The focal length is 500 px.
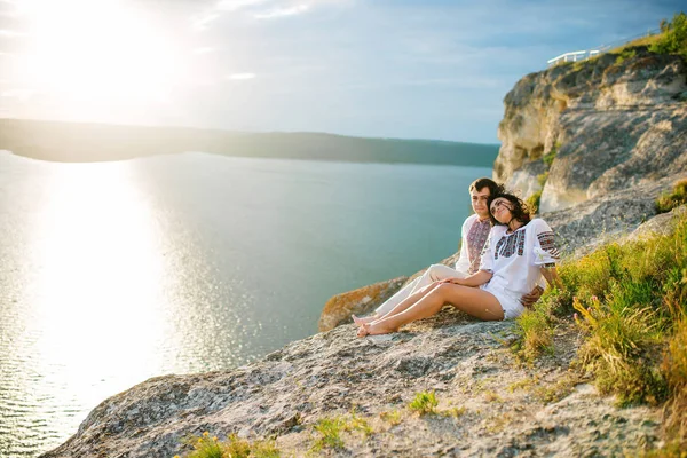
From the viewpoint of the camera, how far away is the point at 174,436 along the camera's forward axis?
16.5 feet

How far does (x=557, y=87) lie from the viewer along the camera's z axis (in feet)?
105

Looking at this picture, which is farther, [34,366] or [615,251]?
[34,366]

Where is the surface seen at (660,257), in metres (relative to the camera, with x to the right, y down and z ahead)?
(3.30, 0.29, 5.20)

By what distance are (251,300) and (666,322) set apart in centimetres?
3132

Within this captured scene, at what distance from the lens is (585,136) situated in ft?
76.4

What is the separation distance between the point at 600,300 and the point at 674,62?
24.3 m

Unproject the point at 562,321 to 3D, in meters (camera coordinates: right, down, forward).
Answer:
(2.33, 0.98, 5.30)

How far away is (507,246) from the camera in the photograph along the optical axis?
245 inches

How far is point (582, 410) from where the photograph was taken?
3604 millimetres

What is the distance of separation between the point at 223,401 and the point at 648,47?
1235 inches

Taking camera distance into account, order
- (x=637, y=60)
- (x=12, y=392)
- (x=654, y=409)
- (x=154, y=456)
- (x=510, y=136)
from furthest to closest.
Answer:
1. (x=510, y=136)
2. (x=637, y=60)
3. (x=12, y=392)
4. (x=154, y=456)
5. (x=654, y=409)

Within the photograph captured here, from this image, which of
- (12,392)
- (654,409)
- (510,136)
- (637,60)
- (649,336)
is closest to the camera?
(654,409)

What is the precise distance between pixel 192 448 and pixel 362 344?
91.9 inches

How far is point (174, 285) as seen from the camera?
38250 mm

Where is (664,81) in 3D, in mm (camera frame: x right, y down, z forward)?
(15036, -6888, 23359)

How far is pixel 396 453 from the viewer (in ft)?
12.2

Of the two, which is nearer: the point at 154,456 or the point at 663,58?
the point at 154,456

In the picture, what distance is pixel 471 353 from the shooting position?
5.23 meters

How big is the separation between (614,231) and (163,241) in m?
49.2

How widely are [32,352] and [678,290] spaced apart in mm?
29675

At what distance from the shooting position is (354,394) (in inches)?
194

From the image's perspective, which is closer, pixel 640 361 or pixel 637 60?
pixel 640 361
